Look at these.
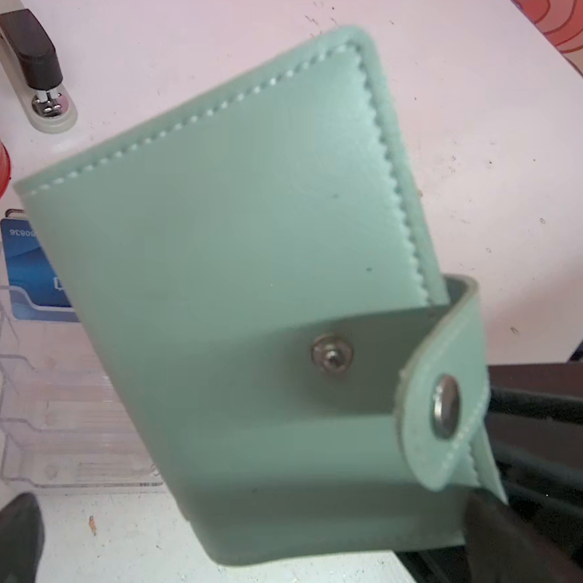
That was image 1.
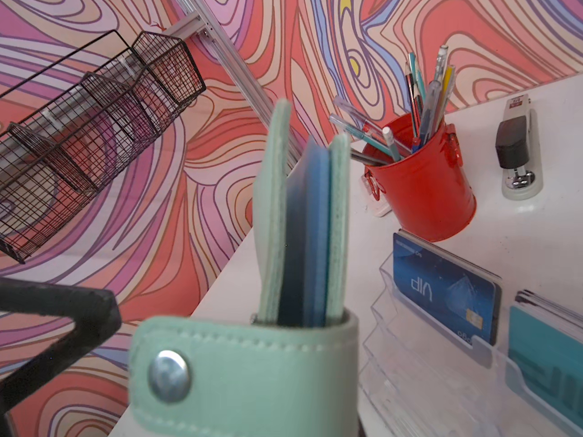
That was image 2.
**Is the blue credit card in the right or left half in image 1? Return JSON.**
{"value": "left"}

